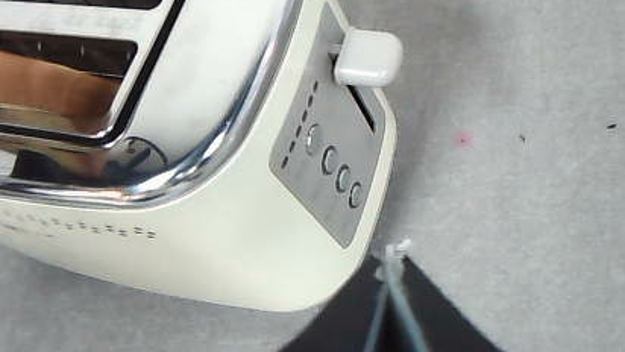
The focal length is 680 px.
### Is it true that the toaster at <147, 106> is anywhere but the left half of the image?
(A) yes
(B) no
(B)

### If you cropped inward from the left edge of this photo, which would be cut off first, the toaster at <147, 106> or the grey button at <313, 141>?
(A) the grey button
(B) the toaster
(B)

